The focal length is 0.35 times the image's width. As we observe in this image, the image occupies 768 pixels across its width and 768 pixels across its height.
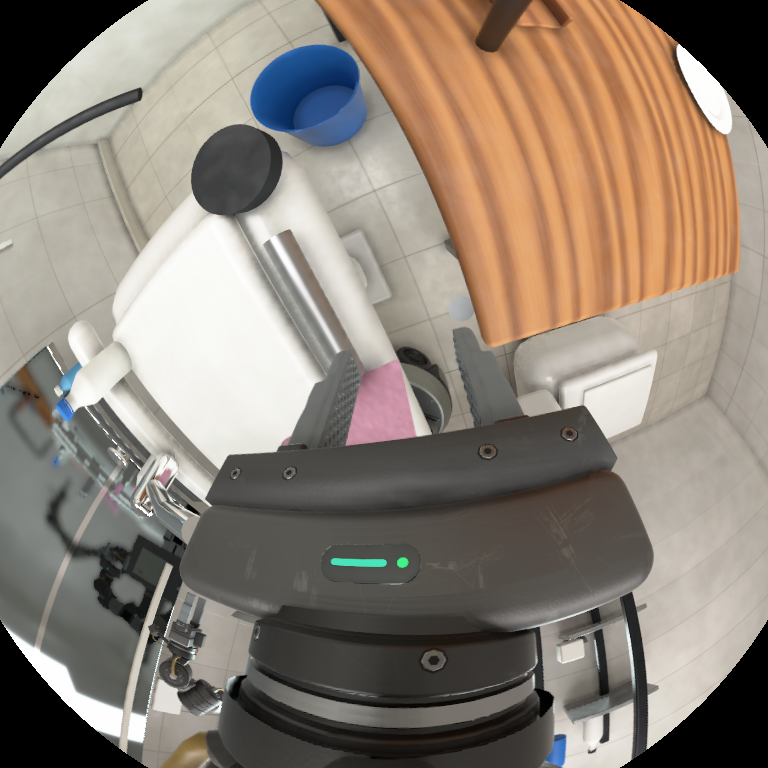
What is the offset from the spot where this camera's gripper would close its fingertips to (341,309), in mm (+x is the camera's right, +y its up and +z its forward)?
(-63, 73, 165)

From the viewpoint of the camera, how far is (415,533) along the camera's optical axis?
4.5 centimetres

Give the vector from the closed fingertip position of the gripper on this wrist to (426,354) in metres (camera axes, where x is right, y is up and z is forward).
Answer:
(0.191, 0.124, 1.127)

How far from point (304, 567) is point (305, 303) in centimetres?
25.2

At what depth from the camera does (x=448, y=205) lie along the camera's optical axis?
0.847 ft

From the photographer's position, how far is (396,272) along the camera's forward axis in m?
1.06

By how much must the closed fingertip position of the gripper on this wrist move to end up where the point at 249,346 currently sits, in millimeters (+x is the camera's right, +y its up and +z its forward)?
(-168, 27, 136)

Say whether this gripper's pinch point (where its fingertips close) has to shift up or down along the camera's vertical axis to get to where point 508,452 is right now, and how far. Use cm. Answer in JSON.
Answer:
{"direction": "down", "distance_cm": 3.2}

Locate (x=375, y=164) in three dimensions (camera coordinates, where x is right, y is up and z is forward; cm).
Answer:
(-3.2, 83.6, 79.9)

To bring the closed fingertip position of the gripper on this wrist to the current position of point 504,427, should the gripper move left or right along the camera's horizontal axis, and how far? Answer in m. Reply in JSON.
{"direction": "right", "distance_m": 0.018}

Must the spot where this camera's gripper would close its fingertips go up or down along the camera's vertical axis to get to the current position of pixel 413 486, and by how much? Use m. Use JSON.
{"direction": "down", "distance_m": 0.039}

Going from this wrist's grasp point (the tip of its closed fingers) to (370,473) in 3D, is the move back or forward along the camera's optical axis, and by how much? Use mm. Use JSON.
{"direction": "back", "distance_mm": 90}

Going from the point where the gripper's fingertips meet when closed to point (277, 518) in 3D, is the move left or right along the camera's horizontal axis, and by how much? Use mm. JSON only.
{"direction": "left", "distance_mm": 36}

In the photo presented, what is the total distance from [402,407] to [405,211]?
0.90m

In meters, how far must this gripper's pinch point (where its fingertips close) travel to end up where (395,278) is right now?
1.02

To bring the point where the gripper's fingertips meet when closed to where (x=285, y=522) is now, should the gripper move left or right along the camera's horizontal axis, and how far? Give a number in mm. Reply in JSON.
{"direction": "left", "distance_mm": 34}

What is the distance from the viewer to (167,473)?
0.34m

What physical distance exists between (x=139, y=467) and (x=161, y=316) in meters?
0.77

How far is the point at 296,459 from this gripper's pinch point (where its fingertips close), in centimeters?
9.6

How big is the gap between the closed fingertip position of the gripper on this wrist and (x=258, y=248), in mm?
226
